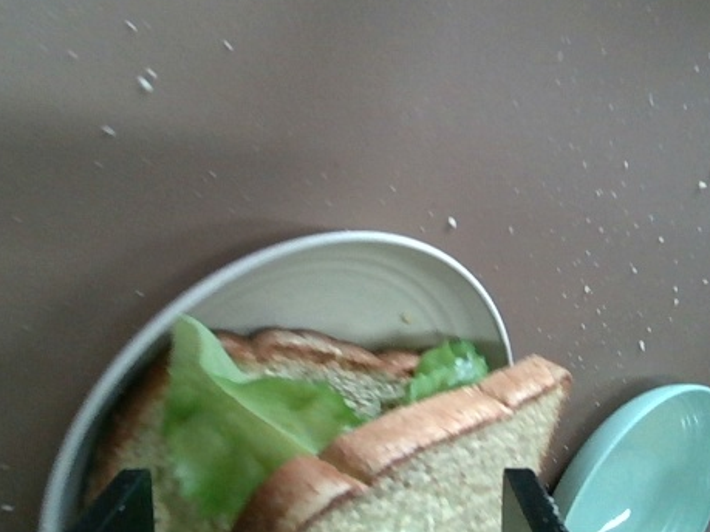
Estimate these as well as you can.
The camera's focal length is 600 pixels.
In the real scene, the green lettuce leaf at (x=232, y=419) and the spot at pixel (x=415, y=438) are separated by 6 cm, point to point.
Relative to the camera, the green lettuce leaf at (x=232, y=419) sits at a depth of 20 cm.
The spot at pixel (x=658, y=509) and the spot at pixel (x=2, y=25) differ in depth, and the closer of them is the spot at pixel (x=2, y=25).
